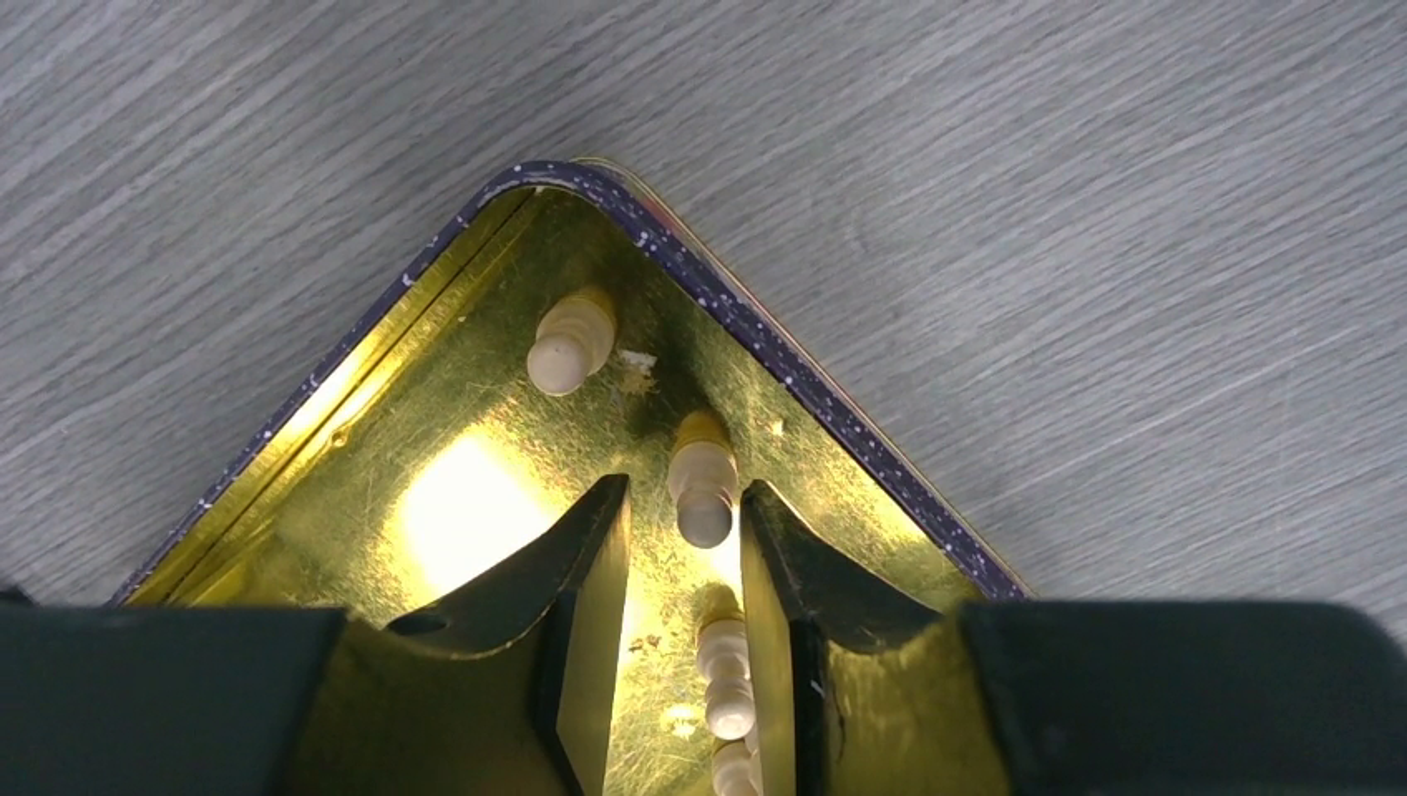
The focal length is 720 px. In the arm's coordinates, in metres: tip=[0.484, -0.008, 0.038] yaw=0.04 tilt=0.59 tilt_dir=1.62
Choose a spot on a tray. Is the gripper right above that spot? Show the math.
Tray: pixel (797, 372)
Spot straight below the gripper: (680, 493)
Offset right in the image ~ 0.019 m
Offset up in the image ~ 0.034 m
Image right, in the arm's axes = (cos(yaw), sin(yaw)) = (cos(0.04), sin(0.04)) = (0.999, 0.040)
Image up, in the arm's axes = (-sin(yaw), cos(yaw)) = (-0.040, 0.999)
Move = offset right * image right + offset up * image up = 0.019 * (0.999, 0.040) + 0.034 * (-0.040, 0.999) = (0.018, 0.035) m
Target = tip + move = (0.484, -0.008) + (0.018, 0.035) = (0.502, 0.027) m
Distance to move = sqrt(0.018**2 + 0.035**2) = 0.039 m
Lined up (within 0.02 m)? 0.039 >= 0.02, so no
